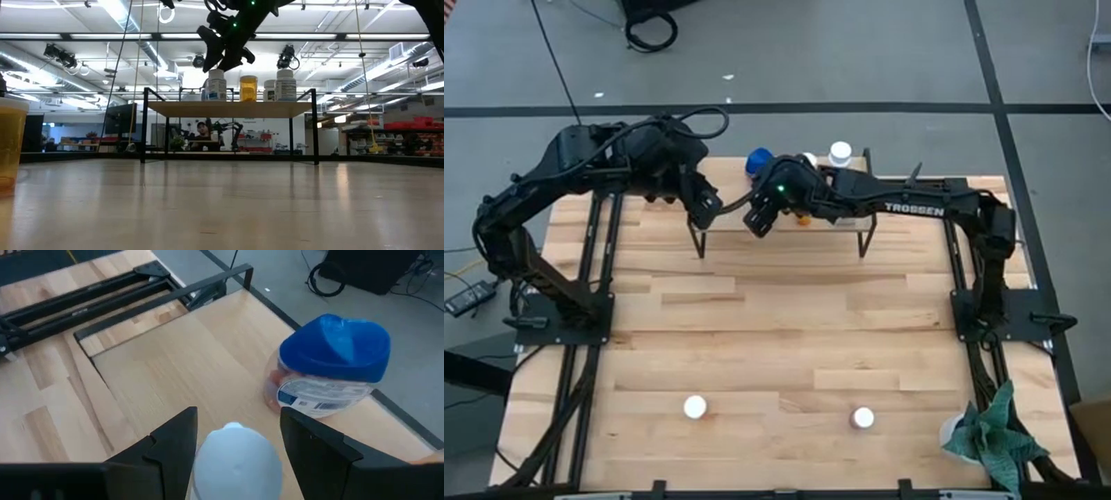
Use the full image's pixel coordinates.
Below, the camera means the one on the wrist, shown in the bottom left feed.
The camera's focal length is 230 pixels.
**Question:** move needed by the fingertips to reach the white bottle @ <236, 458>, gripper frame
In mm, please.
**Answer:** Left 4 mm, down 3 mm, back 27 mm

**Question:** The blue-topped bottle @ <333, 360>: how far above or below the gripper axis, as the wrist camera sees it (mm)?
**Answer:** Up 19 mm

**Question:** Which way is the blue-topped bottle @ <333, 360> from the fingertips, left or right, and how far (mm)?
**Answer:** Right 55 mm

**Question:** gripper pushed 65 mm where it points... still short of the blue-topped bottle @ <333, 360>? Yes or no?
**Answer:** No

